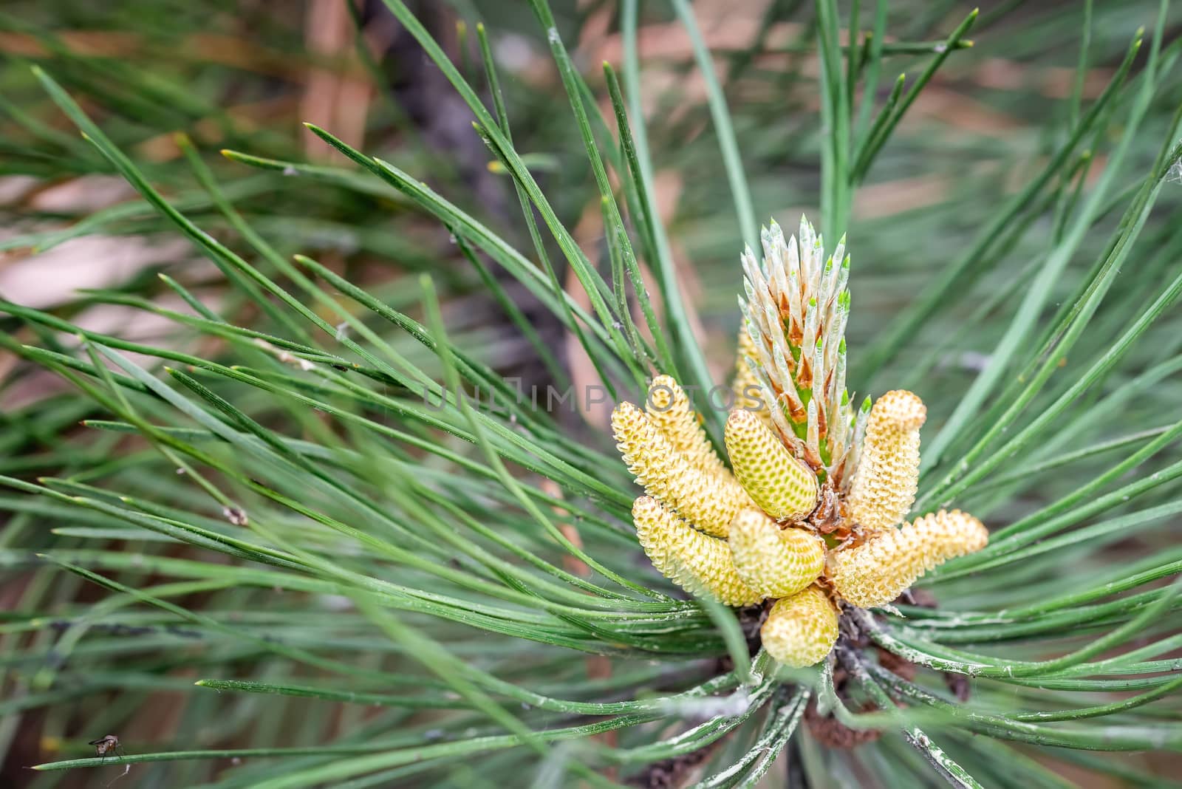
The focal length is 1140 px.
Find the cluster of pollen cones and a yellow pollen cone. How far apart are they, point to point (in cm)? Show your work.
Cluster of pollen cones: at (790, 470), depth ~ 16.5 cm
Yellow pollen cone: at (903, 556), depth ~ 15.8 cm
Gap across the image ~ 1.9 cm
Depth gap = 16.5 - 15.8 = 0.7 cm
Straight-line distance = sqrt(gap across the image**2 + depth gap**2) = sqrt(1.9**2 + 0.7**2) = 2.0 cm
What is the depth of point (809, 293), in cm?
16.5
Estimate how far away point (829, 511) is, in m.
0.178
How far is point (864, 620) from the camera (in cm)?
18.3
